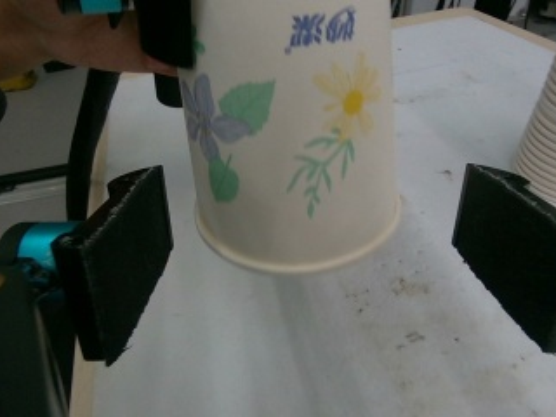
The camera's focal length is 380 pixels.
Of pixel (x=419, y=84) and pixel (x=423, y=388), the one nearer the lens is pixel (x=423, y=388).
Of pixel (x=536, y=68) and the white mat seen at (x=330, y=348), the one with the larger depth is pixel (x=536, y=68).
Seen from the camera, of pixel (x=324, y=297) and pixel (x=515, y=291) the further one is pixel (x=324, y=297).
